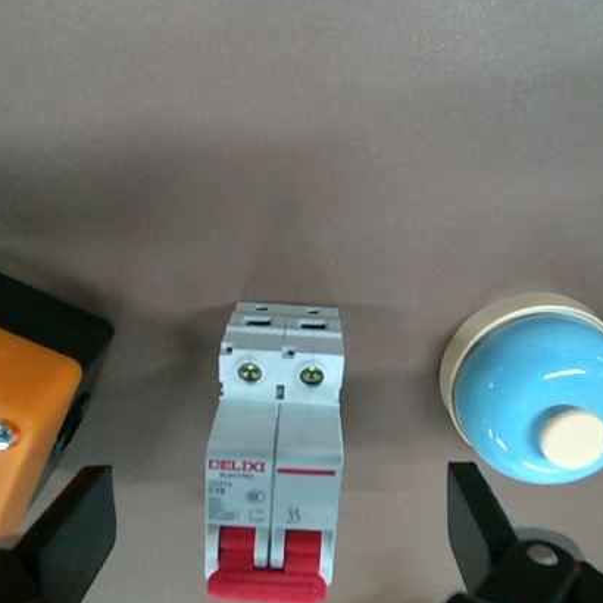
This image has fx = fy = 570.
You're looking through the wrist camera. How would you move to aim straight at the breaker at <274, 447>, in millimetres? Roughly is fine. Left: 1 mm / up: 15 mm
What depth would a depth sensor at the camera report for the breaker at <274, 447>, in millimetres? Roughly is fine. 147 mm
